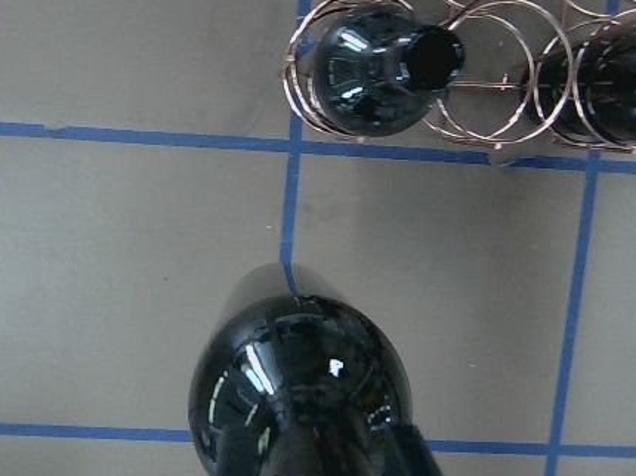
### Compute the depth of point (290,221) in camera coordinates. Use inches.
Around 21.1 in.

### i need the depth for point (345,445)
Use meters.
It's roughly 0.164 m from the lens.

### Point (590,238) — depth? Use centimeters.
The depth is 56.5 cm.

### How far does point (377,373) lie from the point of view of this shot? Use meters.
Maybe 0.216 m.

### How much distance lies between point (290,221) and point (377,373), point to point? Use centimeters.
My estimate is 32.7 cm.

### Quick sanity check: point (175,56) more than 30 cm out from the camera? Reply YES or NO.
YES.

